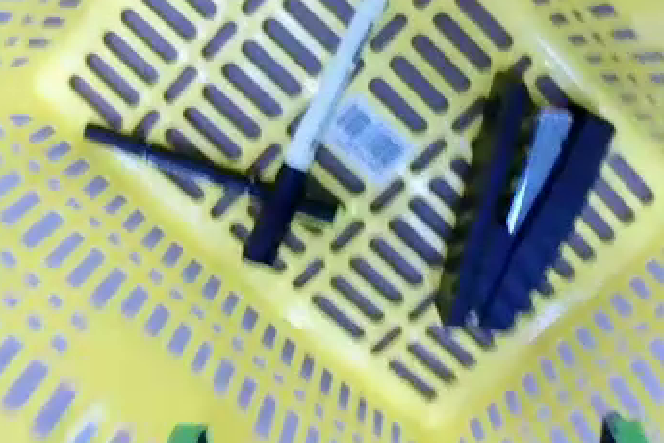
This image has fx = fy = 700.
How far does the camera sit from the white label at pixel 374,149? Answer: 0.320 m
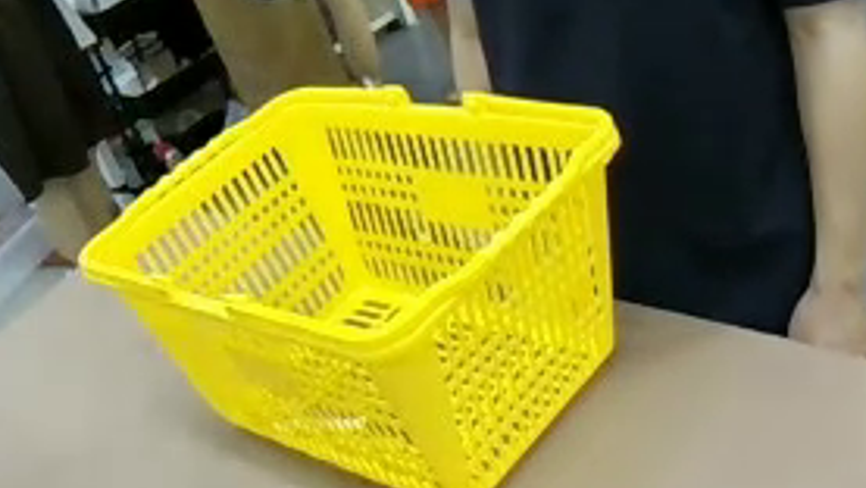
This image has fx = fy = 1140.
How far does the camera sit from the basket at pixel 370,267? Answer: 0.994 m
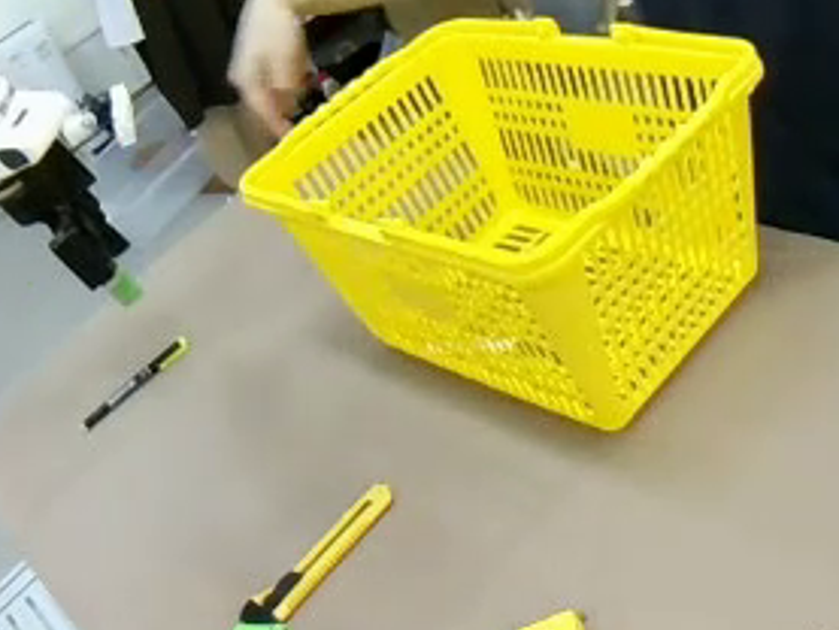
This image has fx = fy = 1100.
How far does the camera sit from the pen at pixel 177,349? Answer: 1.040 m
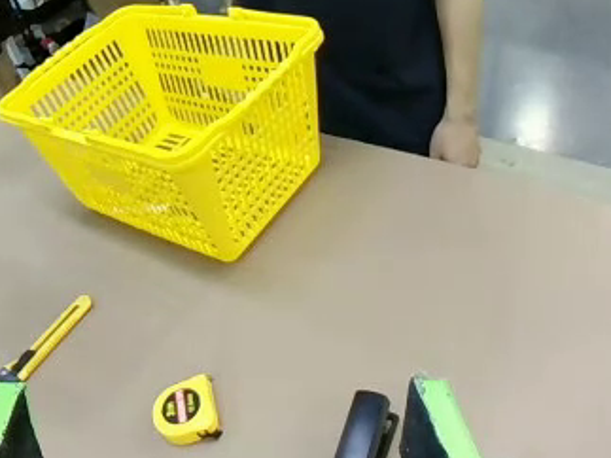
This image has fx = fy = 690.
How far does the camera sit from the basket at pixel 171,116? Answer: 0.997 m
